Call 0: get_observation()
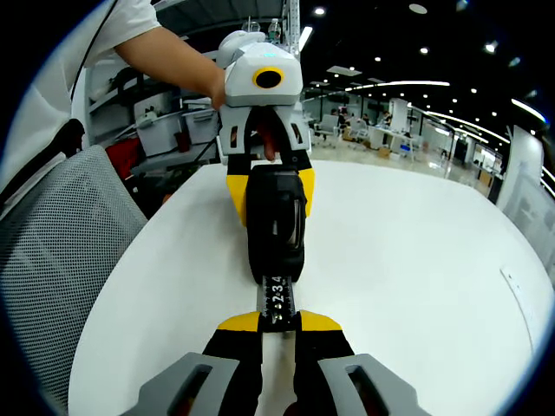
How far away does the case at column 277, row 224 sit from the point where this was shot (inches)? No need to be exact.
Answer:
6 inches.
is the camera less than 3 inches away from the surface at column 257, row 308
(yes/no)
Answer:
No.
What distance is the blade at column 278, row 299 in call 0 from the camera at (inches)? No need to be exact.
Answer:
5 inches.
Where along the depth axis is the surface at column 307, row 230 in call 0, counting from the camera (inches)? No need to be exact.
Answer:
9 inches.
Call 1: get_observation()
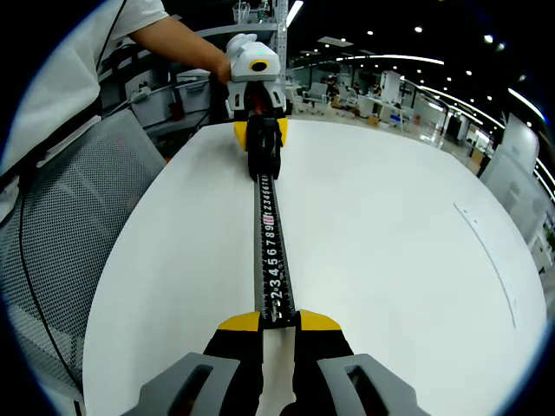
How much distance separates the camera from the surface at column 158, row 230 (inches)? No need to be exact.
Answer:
8 inches.
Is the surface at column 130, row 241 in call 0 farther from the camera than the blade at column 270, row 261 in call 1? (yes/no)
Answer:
Yes.
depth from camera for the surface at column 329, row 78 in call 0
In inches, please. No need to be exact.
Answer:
170 inches.
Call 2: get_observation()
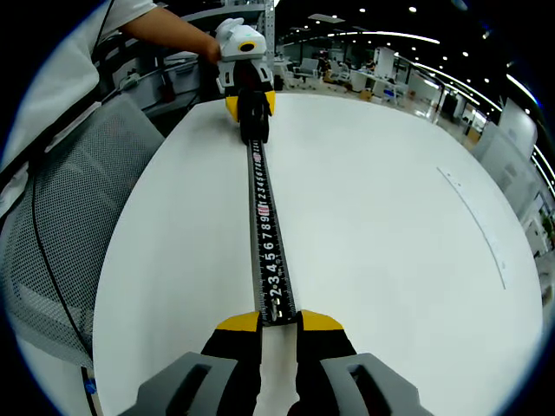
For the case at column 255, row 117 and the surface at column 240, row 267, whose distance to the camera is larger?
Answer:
The case at column 255, row 117.
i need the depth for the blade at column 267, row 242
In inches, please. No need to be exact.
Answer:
6 inches.
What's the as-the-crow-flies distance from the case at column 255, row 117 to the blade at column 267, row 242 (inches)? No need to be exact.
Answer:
8 inches.
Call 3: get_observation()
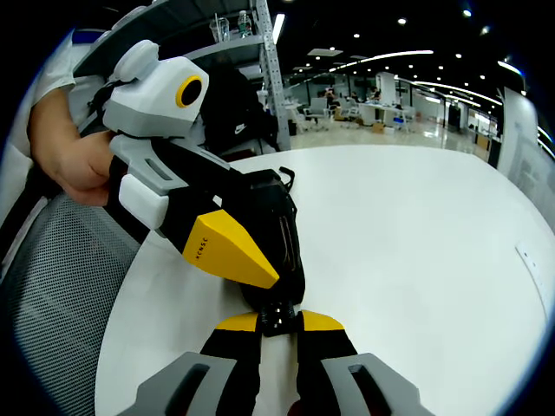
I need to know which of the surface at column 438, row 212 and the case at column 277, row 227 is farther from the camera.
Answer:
The surface at column 438, row 212.
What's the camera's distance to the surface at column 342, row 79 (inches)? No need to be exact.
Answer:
170 inches.
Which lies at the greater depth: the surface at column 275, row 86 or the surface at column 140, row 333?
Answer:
The surface at column 275, row 86.
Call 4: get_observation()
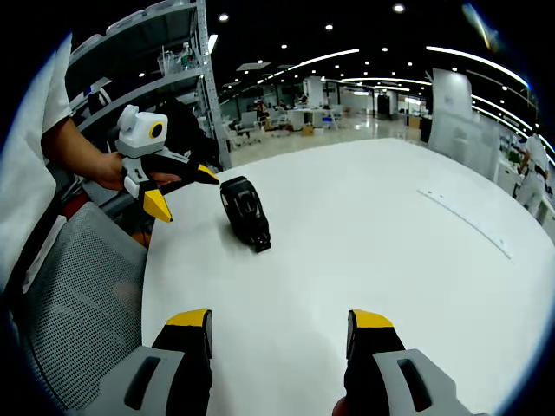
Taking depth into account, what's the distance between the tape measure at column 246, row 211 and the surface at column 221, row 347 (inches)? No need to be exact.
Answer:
7 inches.
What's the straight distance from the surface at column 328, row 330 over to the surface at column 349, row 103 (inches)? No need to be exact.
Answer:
251 inches.
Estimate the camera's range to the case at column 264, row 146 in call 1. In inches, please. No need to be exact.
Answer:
10 inches.
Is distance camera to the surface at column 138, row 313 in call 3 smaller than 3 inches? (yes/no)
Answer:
No.
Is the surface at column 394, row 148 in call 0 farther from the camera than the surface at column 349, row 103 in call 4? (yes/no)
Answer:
No.
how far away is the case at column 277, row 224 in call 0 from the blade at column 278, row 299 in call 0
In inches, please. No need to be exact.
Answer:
2 inches.
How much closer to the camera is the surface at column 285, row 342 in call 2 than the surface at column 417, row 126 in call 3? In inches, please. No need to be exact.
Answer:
131 inches.
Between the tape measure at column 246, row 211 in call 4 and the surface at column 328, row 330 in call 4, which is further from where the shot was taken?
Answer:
The tape measure at column 246, row 211 in call 4.
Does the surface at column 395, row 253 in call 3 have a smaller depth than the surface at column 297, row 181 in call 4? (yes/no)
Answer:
Yes.
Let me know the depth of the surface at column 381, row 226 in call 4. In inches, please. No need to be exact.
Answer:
10 inches.
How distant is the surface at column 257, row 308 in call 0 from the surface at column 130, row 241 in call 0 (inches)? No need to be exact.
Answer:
9 inches.
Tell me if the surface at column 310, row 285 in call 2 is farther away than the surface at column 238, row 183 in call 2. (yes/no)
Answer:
No.
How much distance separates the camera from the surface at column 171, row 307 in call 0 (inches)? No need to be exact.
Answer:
5 inches.
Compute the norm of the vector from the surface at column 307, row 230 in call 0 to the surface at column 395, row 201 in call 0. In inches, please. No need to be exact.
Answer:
8 inches.
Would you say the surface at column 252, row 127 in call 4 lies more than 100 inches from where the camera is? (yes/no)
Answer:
Yes.
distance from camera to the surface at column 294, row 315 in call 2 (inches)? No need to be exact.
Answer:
5 inches.
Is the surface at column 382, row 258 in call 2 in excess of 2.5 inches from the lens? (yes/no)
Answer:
Yes.
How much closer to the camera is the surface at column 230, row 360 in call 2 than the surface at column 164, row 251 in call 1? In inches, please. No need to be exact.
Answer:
5 inches.
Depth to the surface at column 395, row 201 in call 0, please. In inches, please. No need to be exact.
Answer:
12 inches.
